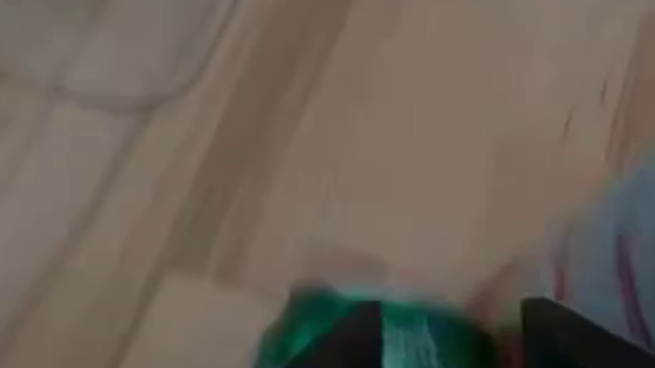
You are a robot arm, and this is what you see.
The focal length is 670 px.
Operator: Which is nearer to the camera, would you say: pixel (287, 238) or pixel (479, 17)?
Robot: Pixel (287, 238)
Operator: Quick one: depth of pixel (565, 93)?
Robot: 24.7 centimeters
Operator: How much distance lies between pixel (565, 93) and pixel (220, 279), point to point?
Robot: 14.4 centimeters
Operator: dist pixel (48, 103) to pixel (287, 238)?
Robot: 9.5 centimeters
